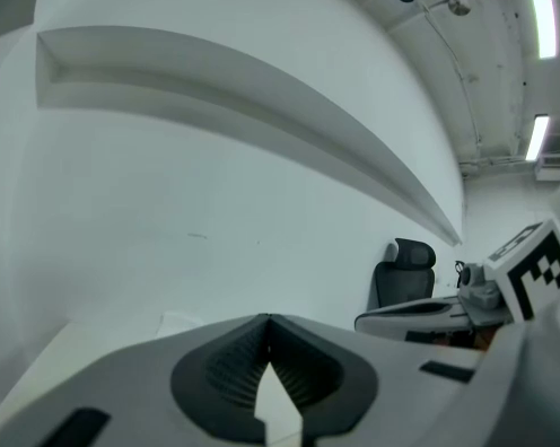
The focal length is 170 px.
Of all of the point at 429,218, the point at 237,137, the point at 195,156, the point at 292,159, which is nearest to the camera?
the point at 195,156

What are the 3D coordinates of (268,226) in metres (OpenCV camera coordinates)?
(-0.035, 0.008, 0.505)

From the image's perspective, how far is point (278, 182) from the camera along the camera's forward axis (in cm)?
52.3

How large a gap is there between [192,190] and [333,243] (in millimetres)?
526

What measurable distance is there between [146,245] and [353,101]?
74.9cm

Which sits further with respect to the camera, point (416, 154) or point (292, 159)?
point (416, 154)

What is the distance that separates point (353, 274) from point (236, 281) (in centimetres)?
54.3

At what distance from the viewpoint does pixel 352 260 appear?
721mm

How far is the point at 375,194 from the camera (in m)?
0.818

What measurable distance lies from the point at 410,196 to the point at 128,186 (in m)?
1.506

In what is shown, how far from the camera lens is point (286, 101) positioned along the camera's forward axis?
0.460m

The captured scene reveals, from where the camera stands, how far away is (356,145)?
0.639 m

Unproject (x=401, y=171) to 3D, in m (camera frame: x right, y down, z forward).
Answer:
(0.617, -0.271, 0.755)

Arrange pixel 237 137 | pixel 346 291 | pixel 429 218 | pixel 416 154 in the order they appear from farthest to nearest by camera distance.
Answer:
pixel 429 218 > pixel 416 154 > pixel 346 291 > pixel 237 137

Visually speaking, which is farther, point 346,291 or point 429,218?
point 429,218

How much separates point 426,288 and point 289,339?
1262 mm

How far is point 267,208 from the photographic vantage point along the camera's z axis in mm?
503

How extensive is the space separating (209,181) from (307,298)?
1.674 feet

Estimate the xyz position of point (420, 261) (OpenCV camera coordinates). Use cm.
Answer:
(85.7, 22.1, 86.2)

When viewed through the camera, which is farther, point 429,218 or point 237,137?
point 429,218

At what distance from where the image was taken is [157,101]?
0.337 meters

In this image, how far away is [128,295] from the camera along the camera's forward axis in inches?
12.14

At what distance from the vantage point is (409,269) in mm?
850
